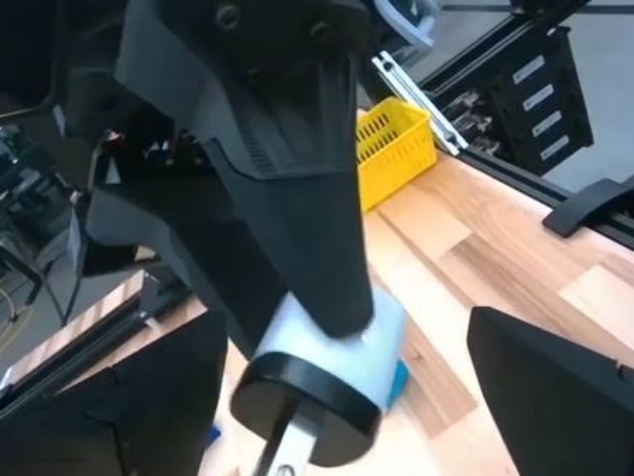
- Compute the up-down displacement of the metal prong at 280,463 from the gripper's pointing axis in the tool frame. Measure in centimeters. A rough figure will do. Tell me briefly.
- A correction of 1 cm down.
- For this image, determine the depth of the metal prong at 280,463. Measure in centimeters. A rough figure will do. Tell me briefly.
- Looks like 8 cm.
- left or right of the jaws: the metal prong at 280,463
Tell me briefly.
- It's left for the metal prong at 280,463.
